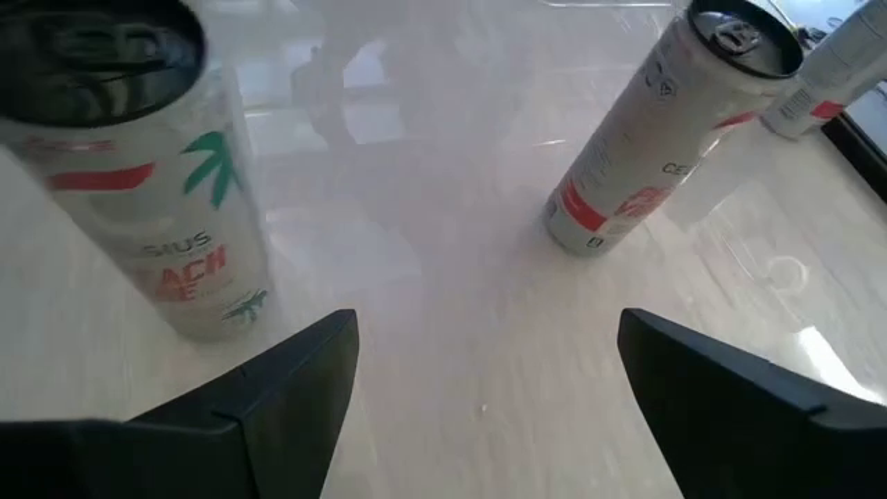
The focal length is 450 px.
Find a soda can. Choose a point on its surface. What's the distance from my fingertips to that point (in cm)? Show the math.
Where the fingertips would meet: at (495, 326), depth ≈ 10.9 cm
Soda can: at (846, 64), depth ≈ 36.5 cm
Ahead = object depth − fingertip depth = 36.5 − 10.9 = 25.6 cm
Right of the fingertips ≈ 31.3 cm
Down from the fingertips ≈ -17.1 cm
Straight-line distance = √(ahead² + right² + down²) = √(25.6² + 31.3² + (-17.1)²) = 43.9 cm
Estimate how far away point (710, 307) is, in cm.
31.6
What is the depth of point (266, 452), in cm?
6.4
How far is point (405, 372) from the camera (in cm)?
24.6
